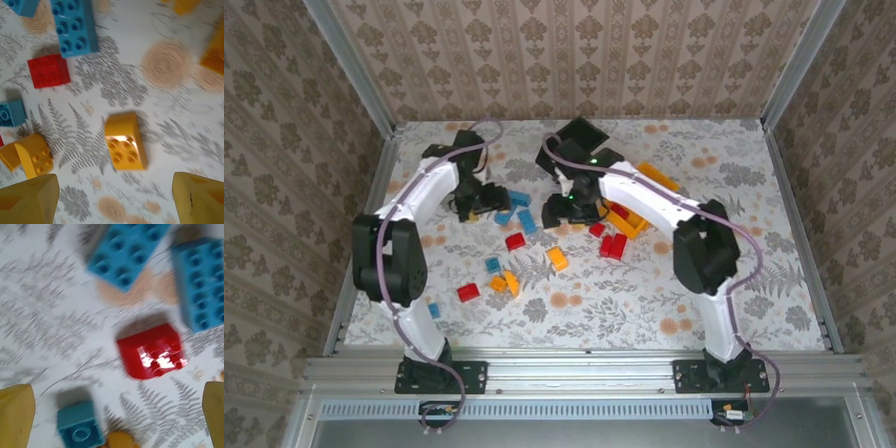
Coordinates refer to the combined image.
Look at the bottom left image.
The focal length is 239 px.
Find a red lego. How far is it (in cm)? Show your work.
Position in the image: (152, 350)
Endpoints: (124, 363), (181, 343)
Span in pixels = √((181 - 124)² + (363 - 343)²) = 60 px
True span ≈ 4.6 cm
Distance from the camera = focal length × true span / span in pixels = 239 × 4.6 / 60 = 18.3 cm
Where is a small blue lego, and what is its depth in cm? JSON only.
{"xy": [78, 426], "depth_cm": 18.8}
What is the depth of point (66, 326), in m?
0.178
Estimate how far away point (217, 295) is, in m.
0.166
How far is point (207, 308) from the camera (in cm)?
16.8
